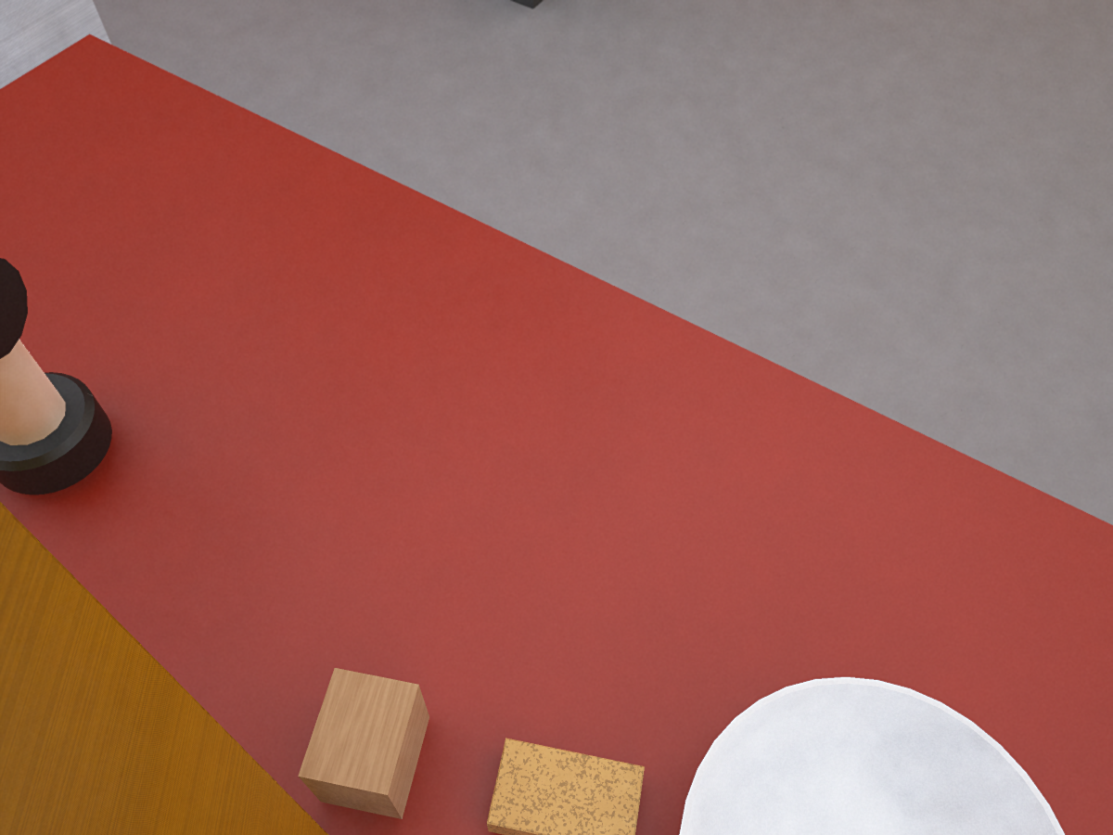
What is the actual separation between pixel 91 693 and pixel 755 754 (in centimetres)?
33.0

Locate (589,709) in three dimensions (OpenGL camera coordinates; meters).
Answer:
(0.017, -0.152, -0.477)

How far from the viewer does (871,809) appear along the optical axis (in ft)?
1.465

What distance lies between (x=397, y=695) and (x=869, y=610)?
0.263 metres

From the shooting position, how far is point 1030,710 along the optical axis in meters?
0.480

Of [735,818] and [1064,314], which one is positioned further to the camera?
[1064,314]

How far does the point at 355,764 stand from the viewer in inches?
16.13

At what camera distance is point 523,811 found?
0.429 metres

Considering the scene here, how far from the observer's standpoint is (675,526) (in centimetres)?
53.8

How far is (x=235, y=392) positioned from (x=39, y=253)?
0.665 feet

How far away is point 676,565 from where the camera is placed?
52.4 centimetres

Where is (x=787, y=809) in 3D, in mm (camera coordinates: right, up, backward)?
(112, -190, -445)

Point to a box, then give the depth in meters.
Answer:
[563, 793], 0.434 meters

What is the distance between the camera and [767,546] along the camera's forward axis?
0.532 metres

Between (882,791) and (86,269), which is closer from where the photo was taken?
(882,791)

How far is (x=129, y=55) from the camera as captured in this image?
0.788 meters

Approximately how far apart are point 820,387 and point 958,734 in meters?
0.240

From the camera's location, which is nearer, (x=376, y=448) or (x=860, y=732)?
(x=860, y=732)
